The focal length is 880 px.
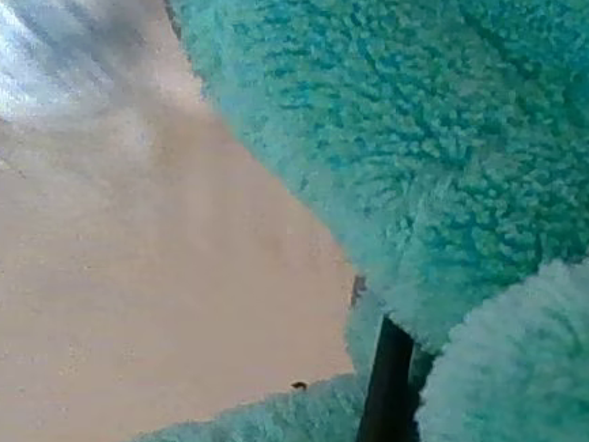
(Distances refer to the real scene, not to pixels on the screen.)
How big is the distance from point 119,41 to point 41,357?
0.10 metres

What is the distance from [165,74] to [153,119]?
1.6cm

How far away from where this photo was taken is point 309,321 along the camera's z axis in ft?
0.90

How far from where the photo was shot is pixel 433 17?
0.309 ft

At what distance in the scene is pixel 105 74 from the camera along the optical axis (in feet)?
0.91

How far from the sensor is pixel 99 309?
0.27m

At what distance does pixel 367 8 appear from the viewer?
9.2 cm

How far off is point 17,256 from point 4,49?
0.06 m

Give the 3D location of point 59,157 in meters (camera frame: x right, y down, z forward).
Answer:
(-0.073, -0.020, 0.298)

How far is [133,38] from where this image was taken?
0.932 feet

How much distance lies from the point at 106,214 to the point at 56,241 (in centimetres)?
1.9

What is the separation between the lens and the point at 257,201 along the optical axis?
30.9cm

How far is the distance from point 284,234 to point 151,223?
0.140 ft

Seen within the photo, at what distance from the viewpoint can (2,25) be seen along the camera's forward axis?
0.850 feet

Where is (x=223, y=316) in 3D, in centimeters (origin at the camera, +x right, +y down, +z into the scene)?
(-2.0, 2.9, 27.1)

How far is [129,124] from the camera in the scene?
30.7 centimetres

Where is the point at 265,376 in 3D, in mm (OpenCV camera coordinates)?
(-8, 45, 257)
